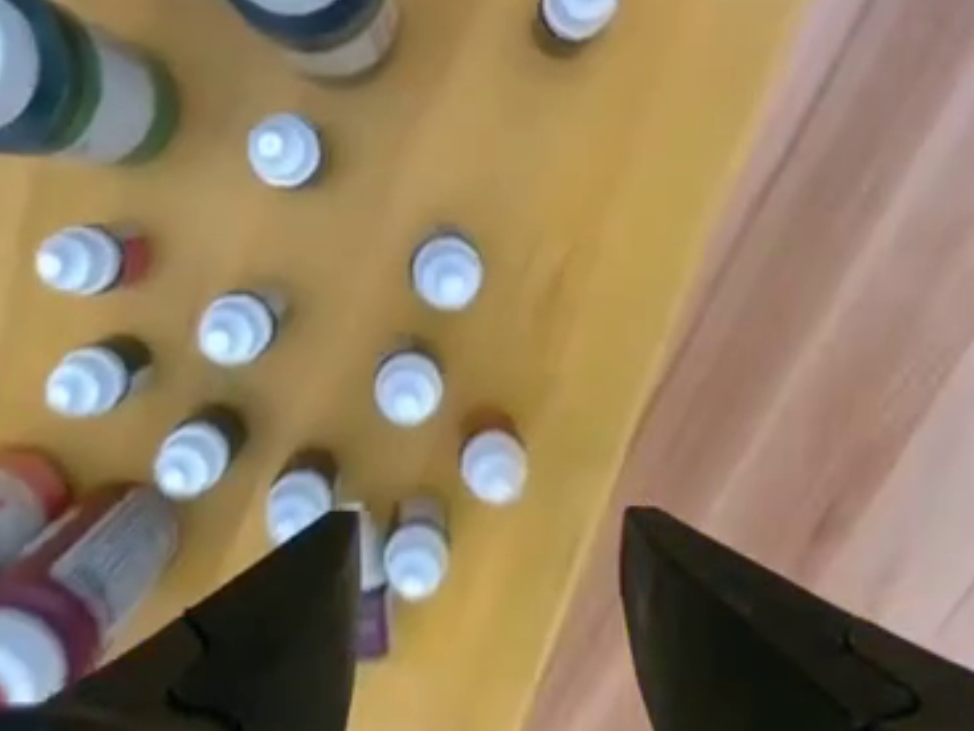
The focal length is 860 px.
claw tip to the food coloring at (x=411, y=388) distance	111 mm
